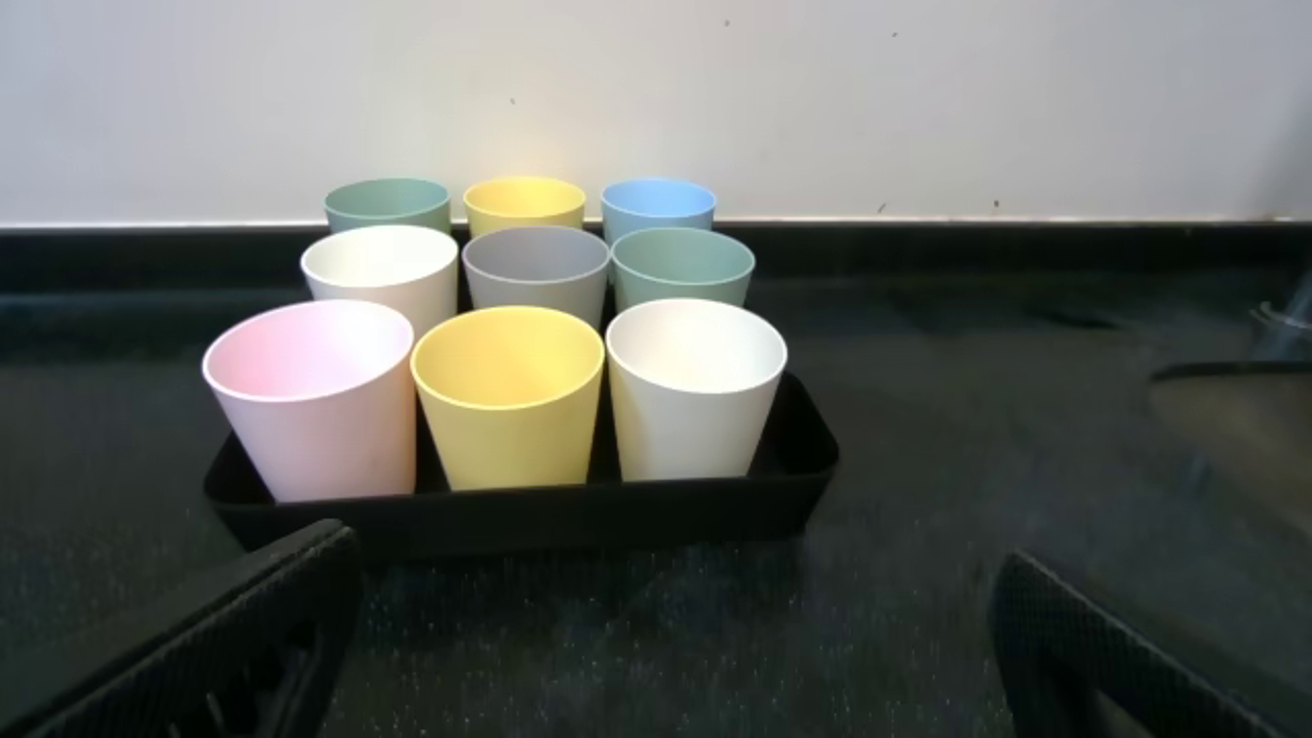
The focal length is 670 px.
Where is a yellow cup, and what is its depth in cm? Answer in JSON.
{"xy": [507, 361], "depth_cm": 29.4}
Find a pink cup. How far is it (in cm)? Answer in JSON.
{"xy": [308, 372], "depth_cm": 28.0}
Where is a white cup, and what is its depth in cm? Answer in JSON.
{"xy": [700, 355], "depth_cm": 30.9}
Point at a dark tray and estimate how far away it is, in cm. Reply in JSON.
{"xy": [603, 513], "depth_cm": 27.2}
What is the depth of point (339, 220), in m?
0.37
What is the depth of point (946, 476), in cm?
34.2
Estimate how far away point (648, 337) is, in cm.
30.1
